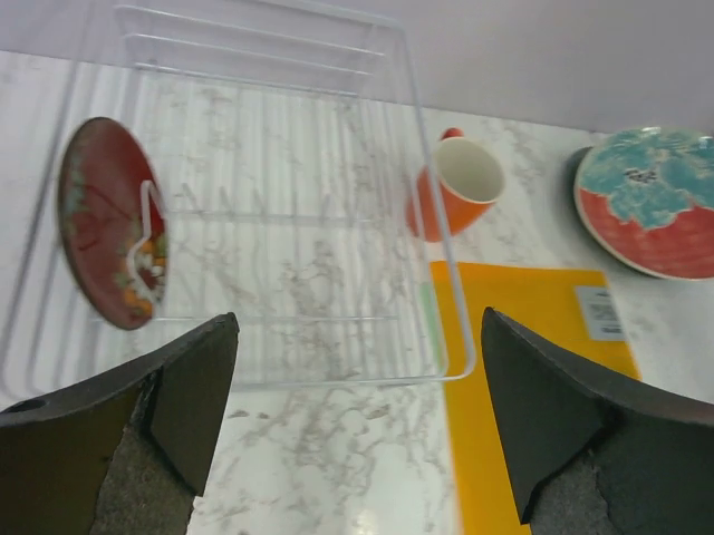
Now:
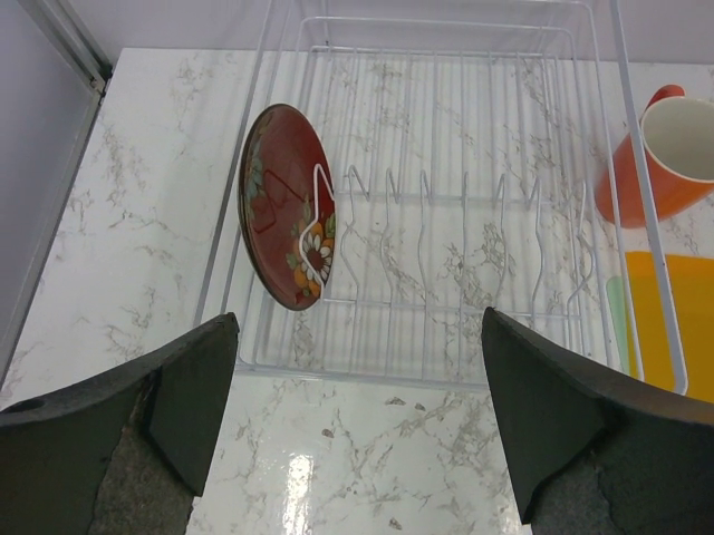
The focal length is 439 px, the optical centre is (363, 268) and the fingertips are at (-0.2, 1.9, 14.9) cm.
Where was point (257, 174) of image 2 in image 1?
[78, 188]
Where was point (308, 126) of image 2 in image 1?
[134, 142]
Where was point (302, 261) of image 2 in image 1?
[132, 280]
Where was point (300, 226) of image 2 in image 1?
[128, 245]
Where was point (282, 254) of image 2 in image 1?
[109, 273]
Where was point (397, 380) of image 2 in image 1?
[240, 392]
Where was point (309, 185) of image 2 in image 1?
[137, 203]
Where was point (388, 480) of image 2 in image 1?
[235, 493]
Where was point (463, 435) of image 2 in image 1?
[306, 436]
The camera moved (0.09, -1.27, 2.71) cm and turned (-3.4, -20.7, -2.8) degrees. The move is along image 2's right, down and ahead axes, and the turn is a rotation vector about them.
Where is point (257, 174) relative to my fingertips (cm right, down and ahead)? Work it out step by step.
Match in image 1: (78, 188)
Lens distortion: small, but there's too little parallax to triangulate reliably
Depth by eye ≈ 30.4 cm
Right of the camera = (x - centre x) * depth / focal length = (257 - 363) * 30.4 / 439 = -7.3 cm
Down from the camera = (y - centre y) * depth / focal length = (174 - 268) * 30.4 / 439 = -6.5 cm
Offset = (right, down, depth) - fingertips = (-7.3, -6.5, 30.4) - (-0.2, 1.9, 14.9) = (-7.1, -8.4, 15.5) cm
Between the fingers? no
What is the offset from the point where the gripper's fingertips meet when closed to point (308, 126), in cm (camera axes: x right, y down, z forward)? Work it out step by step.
Match in image 1: (134, 142)
Lens distortion: small
With the camera's turn undone = (134, 142) rotated by (3.4, 20.7, 2.8) degrees = (314, 122)
Shift in x = 314 - 308 = 6 px, too small to triangulate
Depth by eye ≈ 36.1 cm
Right of the camera = (x - centre x) * depth / focal length = (308 - 363) * 36.1 / 439 = -4.5 cm
Down from the camera = (y - centre y) * depth / focal length = (126 - 268) * 36.1 / 439 = -11.7 cm
Offset = (right, down, depth) - fingertips = (-4.5, -11.7, 36.1) - (-0.2, 1.9, 14.9) = (-4.3, -13.6, 21.2) cm
Between the fingers? no
